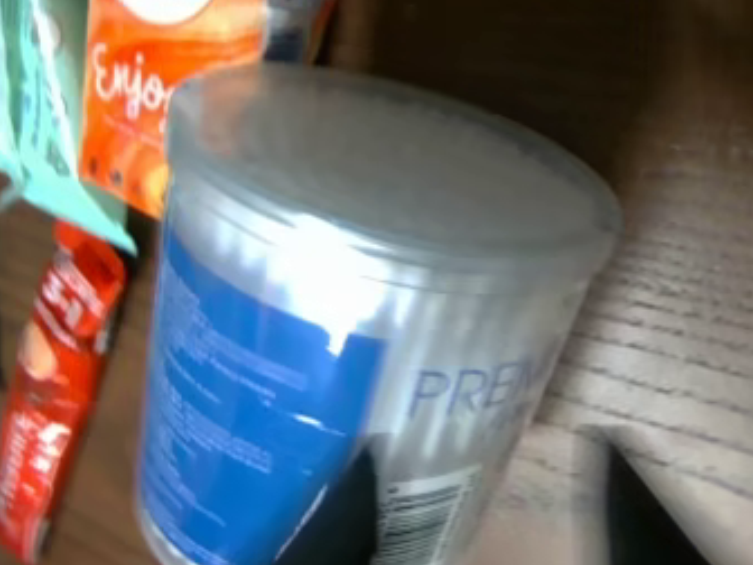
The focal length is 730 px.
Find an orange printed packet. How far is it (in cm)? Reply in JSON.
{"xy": [66, 332], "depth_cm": 22.5}
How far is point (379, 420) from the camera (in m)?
0.10
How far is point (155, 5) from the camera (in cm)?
15.9
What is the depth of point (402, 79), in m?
0.17
